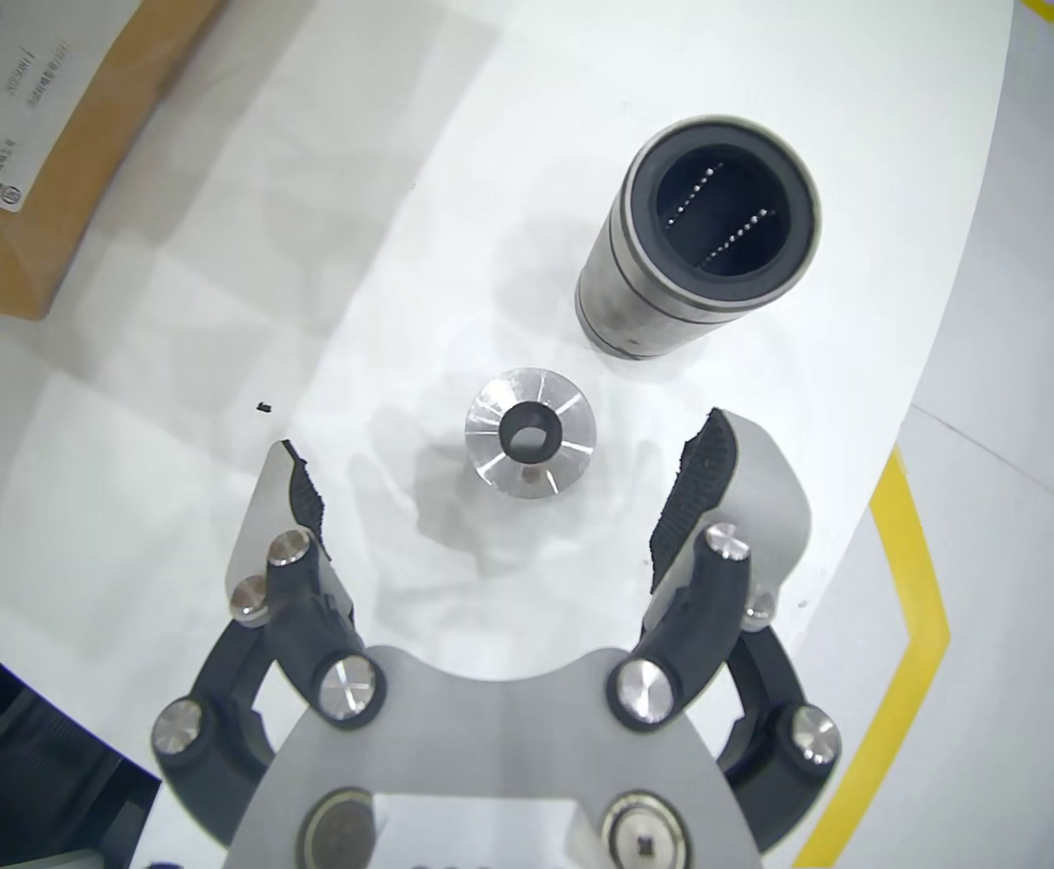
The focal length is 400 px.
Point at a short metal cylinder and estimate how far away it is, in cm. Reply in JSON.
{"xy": [711, 227], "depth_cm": 11.7}
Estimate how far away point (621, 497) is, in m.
0.162
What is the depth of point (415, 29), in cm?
16.8
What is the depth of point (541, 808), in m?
0.048
